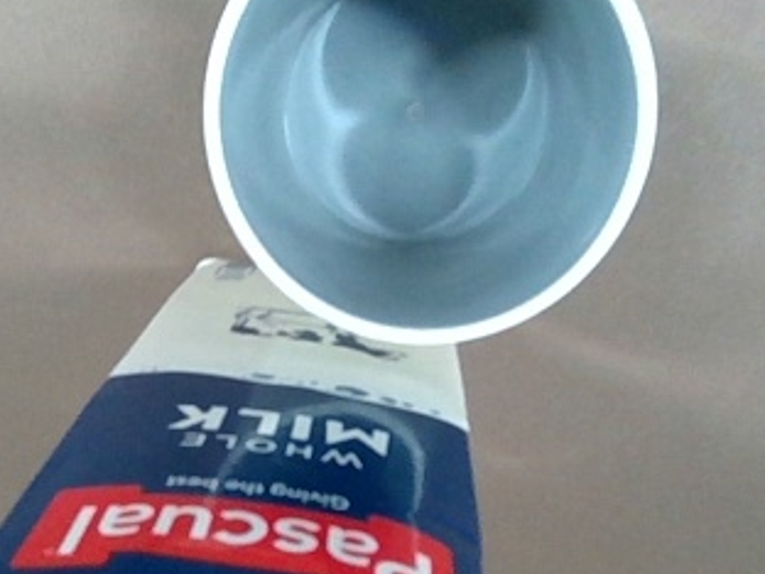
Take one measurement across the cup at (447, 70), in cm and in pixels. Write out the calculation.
Actual size ~ 7.8 cm
Opposite edges: (204, 99), (650, 47)
Size in pixels = sqrt((650 - 204)**2 + (99 - 47)**2) = 449 px
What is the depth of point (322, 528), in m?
0.130
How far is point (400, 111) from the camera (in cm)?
26.0
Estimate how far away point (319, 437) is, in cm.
15.4
